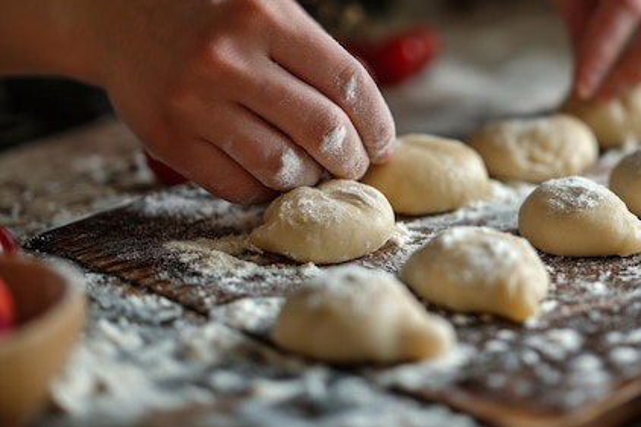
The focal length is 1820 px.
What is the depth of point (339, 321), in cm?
57.3
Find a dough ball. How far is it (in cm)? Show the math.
Location: (360, 319)
Edge pixels: (278, 313), (454, 332)
Size in the image = sqrt((454 - 278)**2 + (332 - 313)**2) = 177 px
Actual size ~ 5.6 cm
Depth = focal length * actual size / size in the image = 1820 * 5.6 / 177 = 57.6 cm
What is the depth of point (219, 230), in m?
0.685
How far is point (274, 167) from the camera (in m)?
0.669
